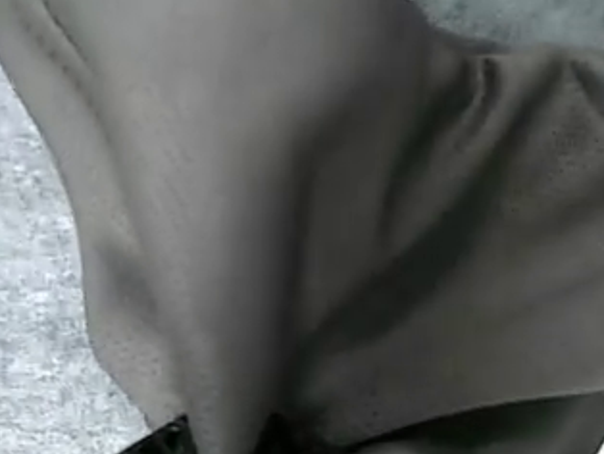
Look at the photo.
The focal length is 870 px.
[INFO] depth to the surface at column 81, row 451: 19.6 cm
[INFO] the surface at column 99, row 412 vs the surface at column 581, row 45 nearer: The surface at column 581, row 45
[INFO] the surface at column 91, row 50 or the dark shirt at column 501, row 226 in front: The surface at column 91, row 50
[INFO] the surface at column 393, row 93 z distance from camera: 13.4 cm
